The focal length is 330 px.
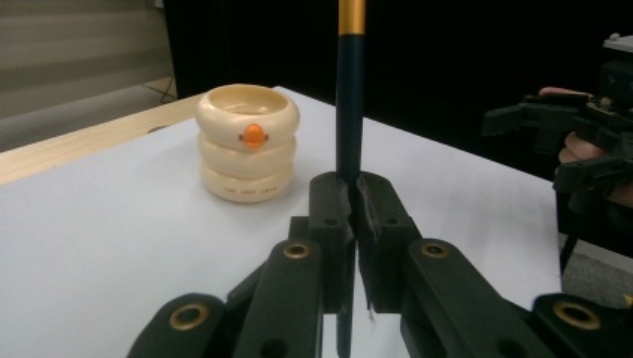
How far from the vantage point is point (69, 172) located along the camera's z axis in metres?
0.341

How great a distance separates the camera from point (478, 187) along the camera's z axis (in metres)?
0.434

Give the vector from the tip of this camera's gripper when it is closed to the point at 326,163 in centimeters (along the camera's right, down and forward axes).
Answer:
(0.3, -2.9, 31.6)

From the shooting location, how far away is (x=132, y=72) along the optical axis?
4.940 feet

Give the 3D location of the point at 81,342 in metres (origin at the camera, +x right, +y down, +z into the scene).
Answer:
(-0.152, 0.105, 0.207)

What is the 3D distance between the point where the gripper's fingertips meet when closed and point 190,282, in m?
0.192

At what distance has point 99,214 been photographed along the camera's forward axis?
0.981ft

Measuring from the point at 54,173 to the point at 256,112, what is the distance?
8.66 inches

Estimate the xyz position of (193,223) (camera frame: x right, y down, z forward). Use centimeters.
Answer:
(-11.7, 4.1, 30.7)

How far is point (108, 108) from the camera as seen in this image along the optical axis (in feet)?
5.416

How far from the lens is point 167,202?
32.6 cm

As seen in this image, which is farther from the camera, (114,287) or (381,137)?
(381,137)

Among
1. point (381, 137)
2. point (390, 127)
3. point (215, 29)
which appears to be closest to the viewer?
point (381, 137)

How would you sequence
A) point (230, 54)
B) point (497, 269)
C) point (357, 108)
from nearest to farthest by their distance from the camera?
point (357, 108) < point (497, 269) < point (230, 54)

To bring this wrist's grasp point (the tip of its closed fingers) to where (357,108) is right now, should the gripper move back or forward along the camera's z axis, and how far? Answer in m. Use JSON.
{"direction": "back", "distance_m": 0.028}

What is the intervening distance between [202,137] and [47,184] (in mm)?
164

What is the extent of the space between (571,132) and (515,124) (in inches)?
1.86

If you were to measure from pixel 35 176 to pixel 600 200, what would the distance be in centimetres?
55.6

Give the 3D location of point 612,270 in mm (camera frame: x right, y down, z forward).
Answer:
(1192, 368, 1297)

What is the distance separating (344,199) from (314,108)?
0.510 m

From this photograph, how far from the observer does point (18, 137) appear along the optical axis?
132.1 centimetres

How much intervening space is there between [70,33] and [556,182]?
1620mm

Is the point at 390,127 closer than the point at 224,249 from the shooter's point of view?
No

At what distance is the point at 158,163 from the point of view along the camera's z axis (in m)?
0.377

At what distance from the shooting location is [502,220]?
38.2 centimetres

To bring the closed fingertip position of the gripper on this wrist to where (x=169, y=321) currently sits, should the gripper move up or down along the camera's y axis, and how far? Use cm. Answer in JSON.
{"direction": "down", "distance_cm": 1.7}

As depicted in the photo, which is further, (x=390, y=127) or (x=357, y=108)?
(x=390, y=127)
